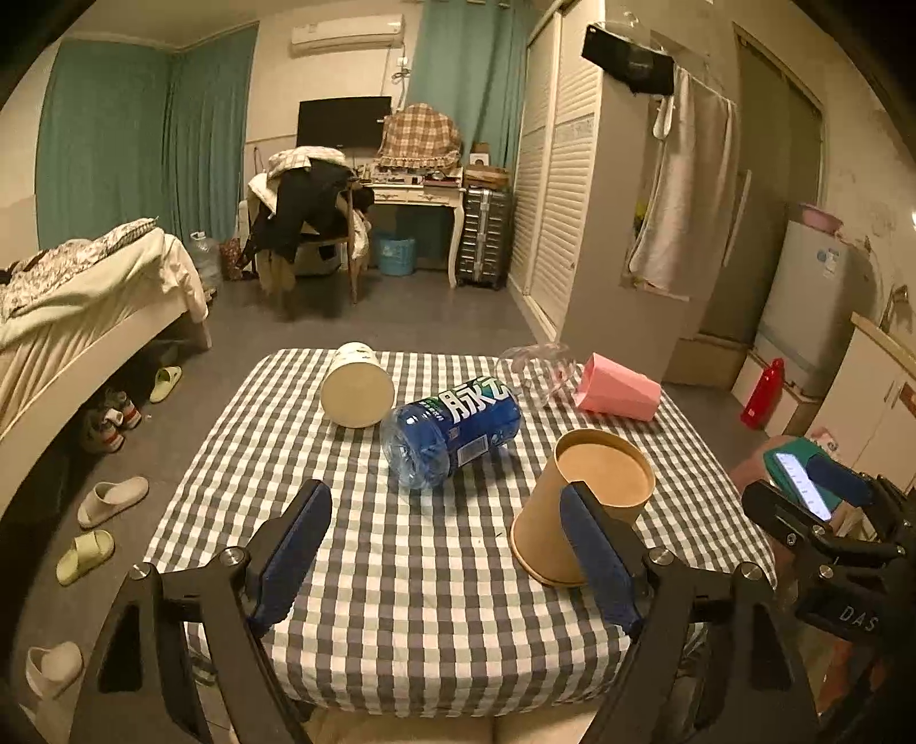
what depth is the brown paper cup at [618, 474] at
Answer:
around 21.0 cm
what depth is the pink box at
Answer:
around 37.6 cm
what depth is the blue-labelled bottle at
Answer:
around 25.9 cm
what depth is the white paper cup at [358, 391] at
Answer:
around 32.8 cm
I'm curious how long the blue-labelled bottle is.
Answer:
around 12.2 cm
